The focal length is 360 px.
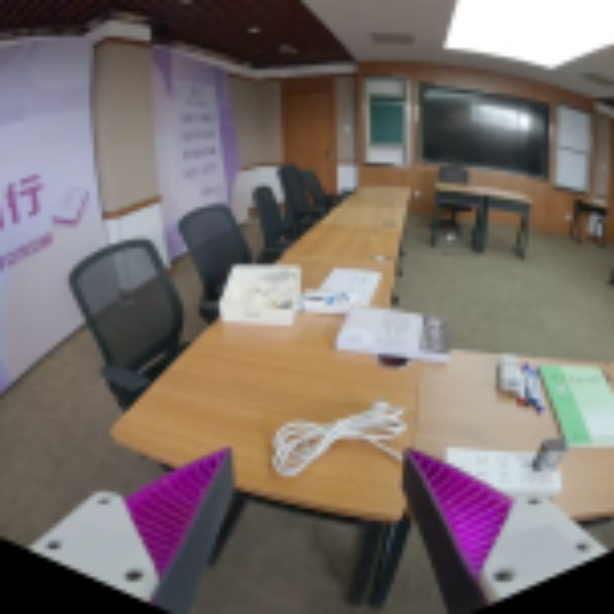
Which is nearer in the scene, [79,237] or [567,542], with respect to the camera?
[567,542]

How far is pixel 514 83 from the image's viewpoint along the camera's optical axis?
414.0cm

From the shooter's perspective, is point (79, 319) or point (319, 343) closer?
point (319, 343)

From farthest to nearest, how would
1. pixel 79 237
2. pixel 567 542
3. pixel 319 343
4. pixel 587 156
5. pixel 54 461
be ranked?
pixel 587 156 > pixel 79 237 > pixel 54 461 > pixel 319 343 > pixel 567 542

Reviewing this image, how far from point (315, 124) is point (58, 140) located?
4.529 meters

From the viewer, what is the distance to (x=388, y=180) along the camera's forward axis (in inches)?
219.03

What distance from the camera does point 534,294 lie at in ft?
9.293

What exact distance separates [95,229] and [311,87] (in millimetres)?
4498

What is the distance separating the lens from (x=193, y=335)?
245.2cm

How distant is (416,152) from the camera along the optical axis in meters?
5.203

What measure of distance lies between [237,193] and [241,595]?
16.268 ft

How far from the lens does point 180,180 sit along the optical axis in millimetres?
3652

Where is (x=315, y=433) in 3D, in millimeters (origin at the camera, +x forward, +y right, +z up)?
(597, 13, -220)

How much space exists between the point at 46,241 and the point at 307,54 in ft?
14.437

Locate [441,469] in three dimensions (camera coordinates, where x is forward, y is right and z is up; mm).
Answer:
(119, 51, -62)

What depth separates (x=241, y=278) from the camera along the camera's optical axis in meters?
1.084

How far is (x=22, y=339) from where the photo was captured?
1.900 meters

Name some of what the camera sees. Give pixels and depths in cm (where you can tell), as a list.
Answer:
- long wooden conference table (274, 388): 76.0 cm
- screen (485, 128): 466.8 cm
- green-edged sheet (583, 404): 60.2 cm
- coiled white charger cable (331, 433)
